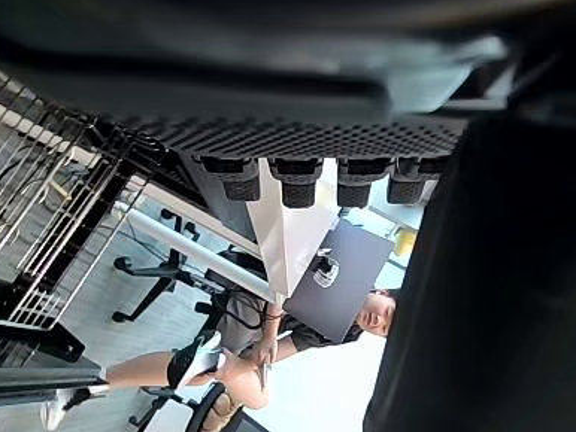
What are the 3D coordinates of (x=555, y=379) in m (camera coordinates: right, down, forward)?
(0.028, 0.017, 0.043)

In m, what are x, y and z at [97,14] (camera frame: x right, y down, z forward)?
(-0.018, -0.019, 0.047)

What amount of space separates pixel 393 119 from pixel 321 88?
0.012 metres

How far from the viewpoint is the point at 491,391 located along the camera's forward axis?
45 millimetres

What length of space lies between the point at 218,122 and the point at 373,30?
25 mm

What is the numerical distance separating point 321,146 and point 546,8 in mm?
45

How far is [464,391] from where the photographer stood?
46 mm

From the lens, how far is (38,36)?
0.166 feet

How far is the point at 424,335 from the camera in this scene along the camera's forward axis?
5.2 centimetres

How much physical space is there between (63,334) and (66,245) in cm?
14.0

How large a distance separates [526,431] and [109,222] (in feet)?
2.564

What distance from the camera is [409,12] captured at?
0.142 feet

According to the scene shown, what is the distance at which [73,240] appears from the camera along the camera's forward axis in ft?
2.350

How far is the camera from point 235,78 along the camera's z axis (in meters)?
0.051

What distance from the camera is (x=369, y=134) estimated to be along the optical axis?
0.070 metres

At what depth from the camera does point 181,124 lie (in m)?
0.065

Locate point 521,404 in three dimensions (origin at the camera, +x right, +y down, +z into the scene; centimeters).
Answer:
(2.5, 2.0, 4.4)
